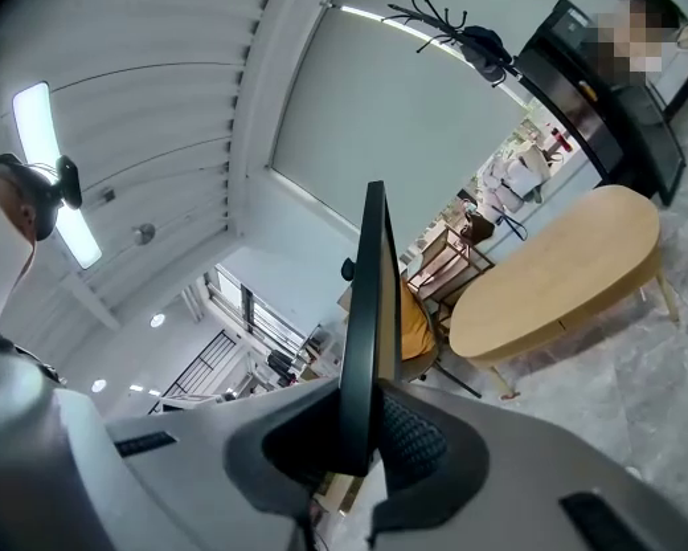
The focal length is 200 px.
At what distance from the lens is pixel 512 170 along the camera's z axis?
99.8cm

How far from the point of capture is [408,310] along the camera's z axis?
119.2cm

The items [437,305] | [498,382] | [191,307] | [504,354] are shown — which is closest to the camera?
[504,354]

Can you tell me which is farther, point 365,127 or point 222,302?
point 222,302

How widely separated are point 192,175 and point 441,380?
2.94 metres

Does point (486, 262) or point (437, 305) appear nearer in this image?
point (486, 262)

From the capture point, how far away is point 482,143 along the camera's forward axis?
1.12m

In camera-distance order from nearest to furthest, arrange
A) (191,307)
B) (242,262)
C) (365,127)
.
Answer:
(365,127), (242,262), (191,307)

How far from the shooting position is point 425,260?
141.4 cm

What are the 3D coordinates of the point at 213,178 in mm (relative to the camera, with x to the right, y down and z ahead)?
(-1455, -1077, 1937)

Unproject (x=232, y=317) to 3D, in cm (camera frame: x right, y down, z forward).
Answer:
(-374.1, 135.3, 623.6)

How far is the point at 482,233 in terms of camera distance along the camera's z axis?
50.76 inches

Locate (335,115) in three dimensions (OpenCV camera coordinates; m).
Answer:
(-0.101, -1.398, 1.514)

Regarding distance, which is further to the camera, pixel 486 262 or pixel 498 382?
pixel 486 262

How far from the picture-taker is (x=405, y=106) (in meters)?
1.23

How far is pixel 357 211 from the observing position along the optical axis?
6.506 feet

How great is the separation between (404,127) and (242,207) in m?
2.06

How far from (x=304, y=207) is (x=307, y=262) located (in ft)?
2.30

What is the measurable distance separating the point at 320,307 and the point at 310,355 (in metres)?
0.96

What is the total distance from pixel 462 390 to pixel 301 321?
276.7 cm

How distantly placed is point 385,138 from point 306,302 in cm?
232.4

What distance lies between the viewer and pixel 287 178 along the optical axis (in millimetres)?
2138

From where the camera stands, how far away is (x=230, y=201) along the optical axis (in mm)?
2328
